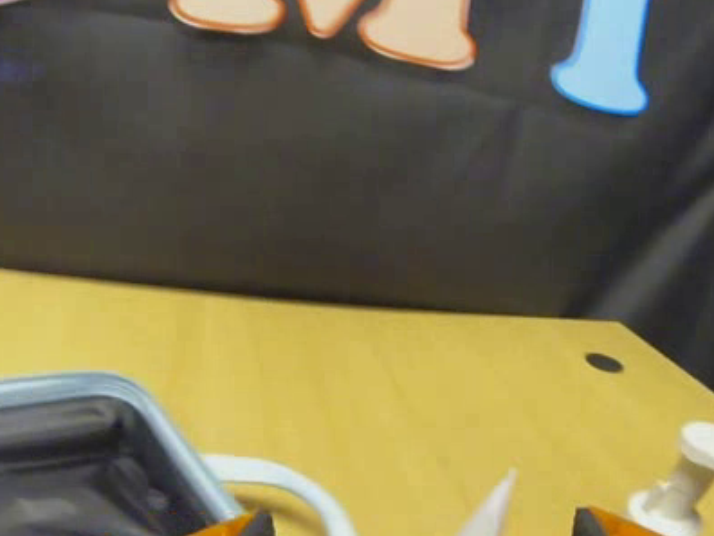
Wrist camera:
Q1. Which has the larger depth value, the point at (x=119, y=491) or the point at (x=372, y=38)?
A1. The point at (x=372, y=38).

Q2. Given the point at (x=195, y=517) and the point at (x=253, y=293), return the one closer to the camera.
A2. The point at (x=195, y=517).

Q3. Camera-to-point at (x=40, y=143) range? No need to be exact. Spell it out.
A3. Fifty-four centimetres.

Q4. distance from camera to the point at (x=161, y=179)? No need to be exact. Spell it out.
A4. Sixty centimetres.

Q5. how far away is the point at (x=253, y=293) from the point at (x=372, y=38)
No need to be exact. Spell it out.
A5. Thirty-six centimetres.

